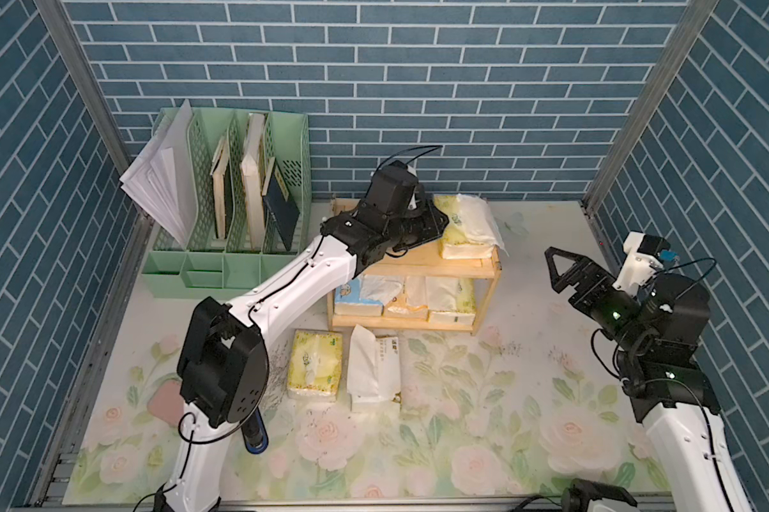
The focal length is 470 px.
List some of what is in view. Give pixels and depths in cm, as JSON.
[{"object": "white paper stack", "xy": [162, 185], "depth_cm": 92.9}, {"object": "dark blue book", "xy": [279, 200], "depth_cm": 110.7}, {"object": "orange beige tissue pack", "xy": [400, 306], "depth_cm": 96.0}, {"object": "thin beige book", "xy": [220, 165], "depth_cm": 101.3}]
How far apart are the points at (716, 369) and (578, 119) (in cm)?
57.9
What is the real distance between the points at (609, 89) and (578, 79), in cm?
8.5
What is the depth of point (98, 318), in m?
1.067
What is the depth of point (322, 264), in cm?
60.1
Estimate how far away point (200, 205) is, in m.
1.099
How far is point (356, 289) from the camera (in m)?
0.971
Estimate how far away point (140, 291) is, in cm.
105.0
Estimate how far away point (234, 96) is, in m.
1.033
